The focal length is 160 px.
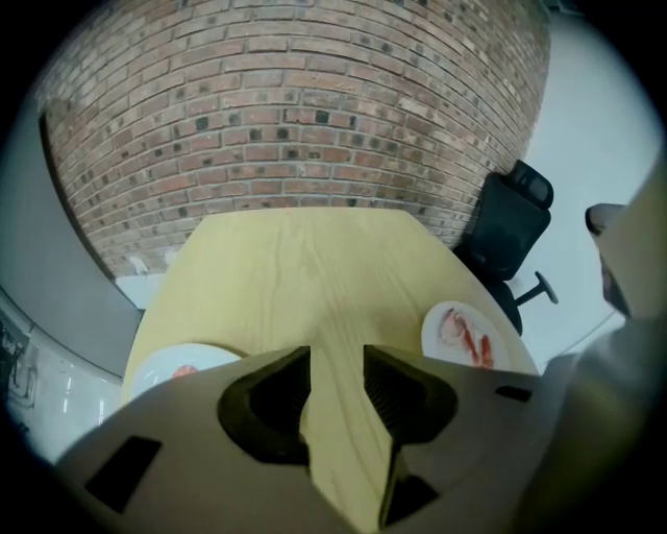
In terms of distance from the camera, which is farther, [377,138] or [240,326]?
[377,138]

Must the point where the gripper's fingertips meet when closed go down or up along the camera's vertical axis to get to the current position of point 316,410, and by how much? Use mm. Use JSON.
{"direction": "down", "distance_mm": 78}

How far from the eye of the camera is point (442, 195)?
670mm

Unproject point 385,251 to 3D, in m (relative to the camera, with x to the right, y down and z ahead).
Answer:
(0.098, -0.033, 0.301)

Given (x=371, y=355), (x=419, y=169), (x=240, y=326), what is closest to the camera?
(x=371, y=355)

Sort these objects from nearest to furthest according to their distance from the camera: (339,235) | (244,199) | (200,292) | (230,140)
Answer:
1. (200,292)
2. (339,235)
3. (230,140)
4. (244,199)

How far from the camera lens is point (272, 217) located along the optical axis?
35.6 cm

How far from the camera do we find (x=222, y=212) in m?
0.517

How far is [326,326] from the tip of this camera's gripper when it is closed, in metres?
0.074

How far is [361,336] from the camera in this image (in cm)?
17.5

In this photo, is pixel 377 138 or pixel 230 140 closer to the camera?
pixel 230 140

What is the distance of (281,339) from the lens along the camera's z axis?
6.37 inches

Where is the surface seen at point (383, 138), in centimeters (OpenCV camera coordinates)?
(16.9, -46.5, 45.4)

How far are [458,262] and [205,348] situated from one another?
1.522ft

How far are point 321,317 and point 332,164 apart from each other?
52.9 cm

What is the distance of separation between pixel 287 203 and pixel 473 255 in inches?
30.79

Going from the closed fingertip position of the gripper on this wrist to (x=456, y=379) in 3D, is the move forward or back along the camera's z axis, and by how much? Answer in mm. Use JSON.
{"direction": "back", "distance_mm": 66}

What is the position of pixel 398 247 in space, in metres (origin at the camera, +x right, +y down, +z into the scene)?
(0.133, -0.044, 0.318)

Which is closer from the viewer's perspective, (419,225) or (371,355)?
(371,355)

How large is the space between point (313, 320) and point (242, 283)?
12.0 centimetres

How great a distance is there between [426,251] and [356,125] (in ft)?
1.527

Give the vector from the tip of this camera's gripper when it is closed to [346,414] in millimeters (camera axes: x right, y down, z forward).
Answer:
(2, 83, 5)

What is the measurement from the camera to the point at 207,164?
1.253 feet

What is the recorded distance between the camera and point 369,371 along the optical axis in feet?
0.289

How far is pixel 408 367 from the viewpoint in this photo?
0.060 m

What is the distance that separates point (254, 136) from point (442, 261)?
2.064 ft

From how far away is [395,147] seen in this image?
1.586 feet
